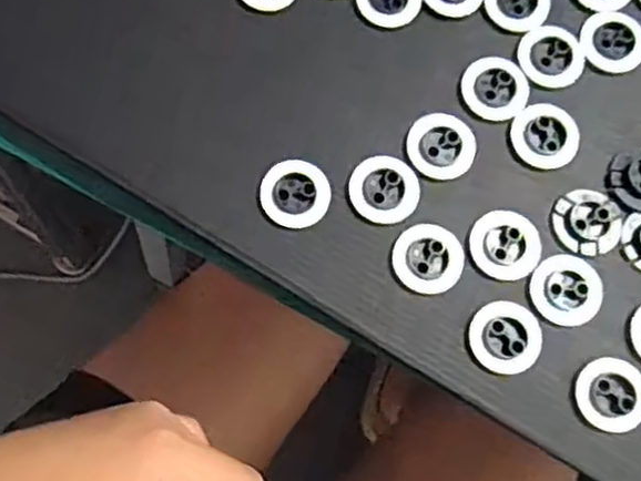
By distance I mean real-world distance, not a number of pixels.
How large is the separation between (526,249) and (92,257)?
0.82m

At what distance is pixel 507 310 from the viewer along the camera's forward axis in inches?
12.14

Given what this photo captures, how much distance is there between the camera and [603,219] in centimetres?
32.5

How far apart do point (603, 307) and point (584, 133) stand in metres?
0.07

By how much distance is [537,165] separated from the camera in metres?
0.33

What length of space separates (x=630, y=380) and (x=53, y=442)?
0.22 meters

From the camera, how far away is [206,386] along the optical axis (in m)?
0.51

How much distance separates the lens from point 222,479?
261 millimetres

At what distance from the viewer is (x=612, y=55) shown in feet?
1.12

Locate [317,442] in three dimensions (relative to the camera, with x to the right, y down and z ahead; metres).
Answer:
(-0.004, 0.149, 0.543)

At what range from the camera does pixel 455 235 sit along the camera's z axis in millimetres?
313

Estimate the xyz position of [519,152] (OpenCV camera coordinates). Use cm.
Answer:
(8.1, -3.6, 32.7)

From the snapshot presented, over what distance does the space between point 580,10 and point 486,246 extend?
0.381ft

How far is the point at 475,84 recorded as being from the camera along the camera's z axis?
0.33 meters

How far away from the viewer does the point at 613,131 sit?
13.21 inches

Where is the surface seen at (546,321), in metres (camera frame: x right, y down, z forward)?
(0.089, 0.033, 0.312)

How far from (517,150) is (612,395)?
4.15 inches
